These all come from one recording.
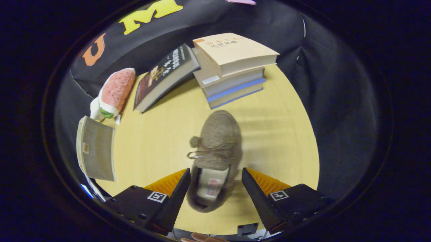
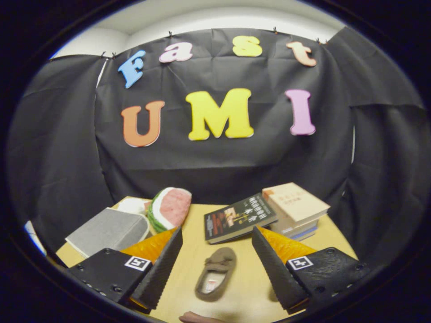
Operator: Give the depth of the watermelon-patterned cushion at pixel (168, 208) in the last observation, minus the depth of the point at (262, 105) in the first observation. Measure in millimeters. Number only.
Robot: 274
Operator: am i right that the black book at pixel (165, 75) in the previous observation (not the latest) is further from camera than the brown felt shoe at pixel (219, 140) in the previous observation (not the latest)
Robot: yes
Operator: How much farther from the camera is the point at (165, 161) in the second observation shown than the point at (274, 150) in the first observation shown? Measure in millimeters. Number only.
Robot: 621
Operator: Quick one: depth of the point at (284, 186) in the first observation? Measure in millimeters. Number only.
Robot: 76
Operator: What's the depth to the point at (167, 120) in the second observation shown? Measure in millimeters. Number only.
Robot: 770
